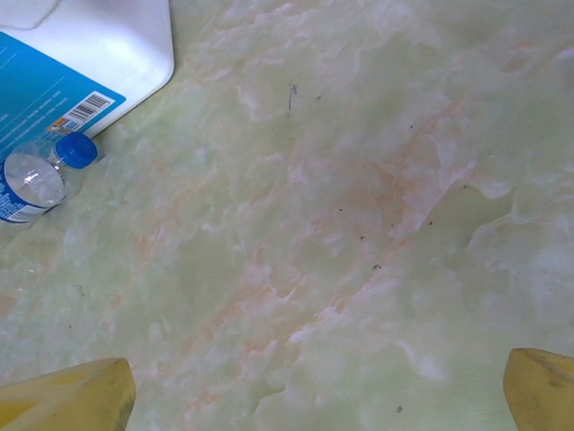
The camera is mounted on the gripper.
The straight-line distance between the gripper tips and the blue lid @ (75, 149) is 340 mm.
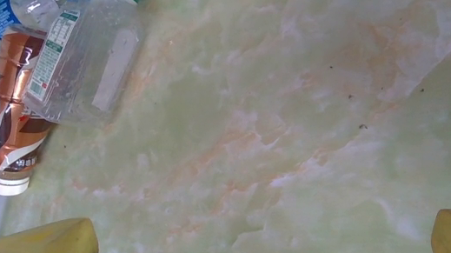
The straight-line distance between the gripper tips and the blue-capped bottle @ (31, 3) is 350 mm.
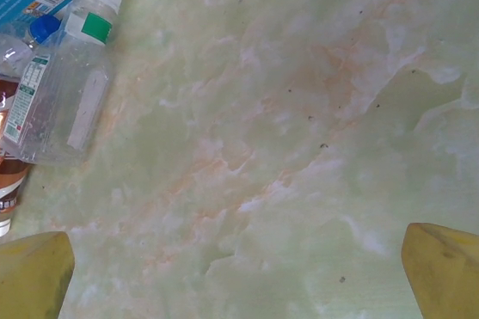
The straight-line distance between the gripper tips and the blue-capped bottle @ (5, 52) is 358 mm.
